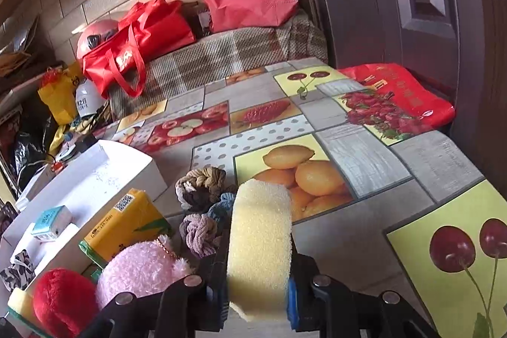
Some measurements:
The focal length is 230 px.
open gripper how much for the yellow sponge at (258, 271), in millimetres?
Close to 25 mm.
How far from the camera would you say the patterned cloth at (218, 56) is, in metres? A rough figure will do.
I'd estimate 0.61 m.
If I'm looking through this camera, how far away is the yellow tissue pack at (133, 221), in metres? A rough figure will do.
It's about 0.16 m away.
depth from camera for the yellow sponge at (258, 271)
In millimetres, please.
Estimated at 86 mm.
